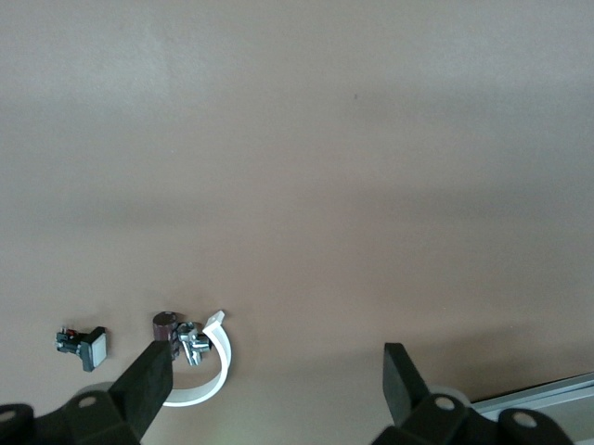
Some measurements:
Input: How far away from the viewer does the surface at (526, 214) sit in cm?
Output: About 41.3 cm from the camera.
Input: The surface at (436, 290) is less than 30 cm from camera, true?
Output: Nope
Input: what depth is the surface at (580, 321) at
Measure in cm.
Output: Estimated at 46.7 cm.
